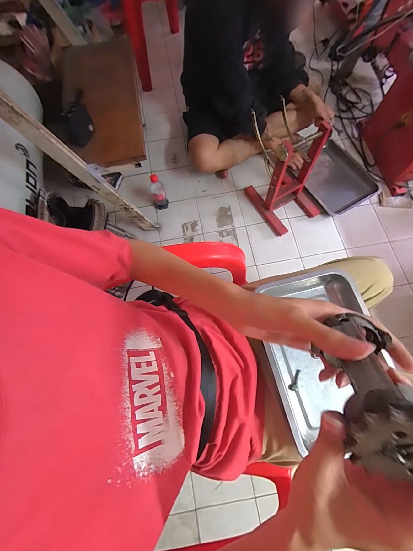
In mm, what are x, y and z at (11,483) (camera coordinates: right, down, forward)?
(-138, 147, 177)

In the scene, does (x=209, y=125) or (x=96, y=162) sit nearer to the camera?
(x=96, y=162)

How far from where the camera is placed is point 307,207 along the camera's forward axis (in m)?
1.256

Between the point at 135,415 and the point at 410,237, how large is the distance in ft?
4.744

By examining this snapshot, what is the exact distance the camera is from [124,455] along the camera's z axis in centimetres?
29.1

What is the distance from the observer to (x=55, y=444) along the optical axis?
8.49 inches

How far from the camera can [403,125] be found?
1179 mm

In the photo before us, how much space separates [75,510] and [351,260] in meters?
0.618

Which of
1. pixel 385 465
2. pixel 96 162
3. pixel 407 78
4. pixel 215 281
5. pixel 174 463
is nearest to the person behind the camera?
pixel 385 465

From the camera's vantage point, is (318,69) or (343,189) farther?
(318,69)

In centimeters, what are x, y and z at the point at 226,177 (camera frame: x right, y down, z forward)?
(10.6, -52.3, 132.6)

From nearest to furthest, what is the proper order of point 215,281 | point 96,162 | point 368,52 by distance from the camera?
point 215,281, point 96,162, point 368,52

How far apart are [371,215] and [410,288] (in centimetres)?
38.5

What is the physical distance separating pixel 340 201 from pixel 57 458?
5.676 ft

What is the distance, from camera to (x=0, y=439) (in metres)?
0.173

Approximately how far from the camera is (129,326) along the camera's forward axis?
1.223ft

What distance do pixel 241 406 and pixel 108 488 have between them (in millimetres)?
234

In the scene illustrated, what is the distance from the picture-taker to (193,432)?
0.360m

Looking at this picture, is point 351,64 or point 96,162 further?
point 351,64

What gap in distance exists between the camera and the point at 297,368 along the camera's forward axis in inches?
18.89

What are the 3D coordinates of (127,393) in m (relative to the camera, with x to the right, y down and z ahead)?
(-0.104, 0.156, 0.330)

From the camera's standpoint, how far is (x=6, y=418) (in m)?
0.181

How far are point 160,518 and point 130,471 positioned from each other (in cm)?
7.3
